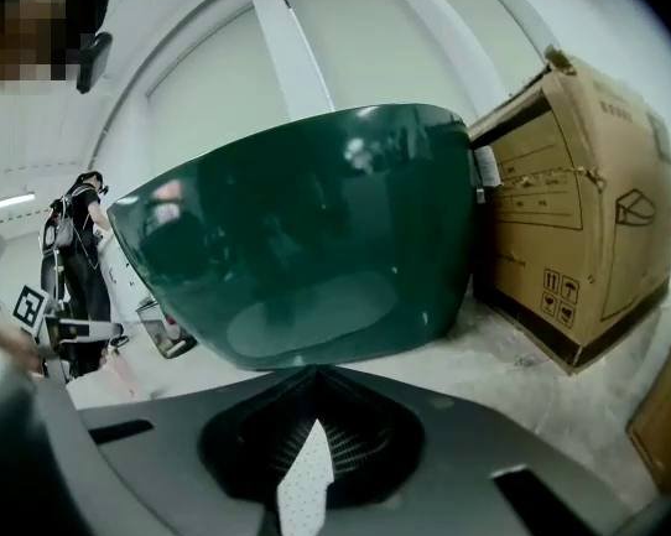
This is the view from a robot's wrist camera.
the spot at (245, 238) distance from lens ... 332mm.
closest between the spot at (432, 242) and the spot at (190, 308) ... The spot at (432, 242).
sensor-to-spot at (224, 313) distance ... 401mm.
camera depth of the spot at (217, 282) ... 367mm.
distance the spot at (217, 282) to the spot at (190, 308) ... 141mm.
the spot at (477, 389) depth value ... 281mm.
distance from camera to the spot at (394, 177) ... 299mm.
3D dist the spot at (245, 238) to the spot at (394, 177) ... 290mm.
